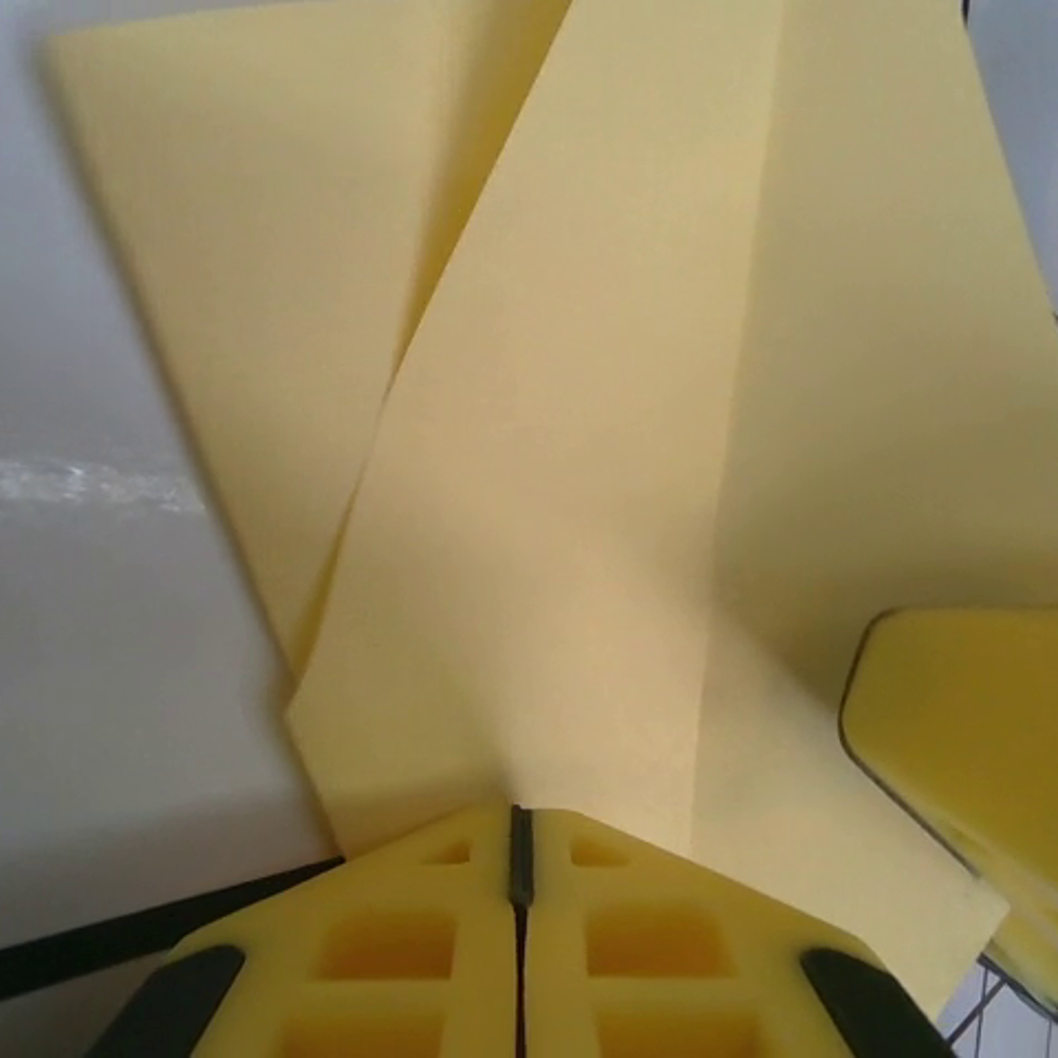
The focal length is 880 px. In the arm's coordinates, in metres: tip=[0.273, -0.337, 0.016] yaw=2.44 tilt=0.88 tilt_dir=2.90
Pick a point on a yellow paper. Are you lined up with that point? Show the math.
Yellow paper: at (510, 651)
Where the gripper would land if lowered straight down: (478, 832)
Offset right in the picture ≈ -0.002 m
Offset up in the picture ≈ 0.022 m
Picture right, in the arm's axes = (cos(yaw), sin(yaw)) = (cos(2.44), sin(2.44)) = (-0.764, 0.645)
Picture up, in the arm's axes = (-sin(yaw), cos(yaw)) = (-0.645, -0.764)
Move = offset right * picture right + offset up * picture up = -0.002 * (-0.764, 0.645) + 0.022 * (-0.645, -0.764) = (-0.013, -0.018) m
Target = tip + move = (0.273, -0.337) + (-0.013, -0.018) = (0.260, -0.355) m
Length of the move = sqrt((-0.013)^2 + (-0.018)^2) = 0.022 m
Lined up (within 0.02 m)? 0.022 >= 0.02, so no
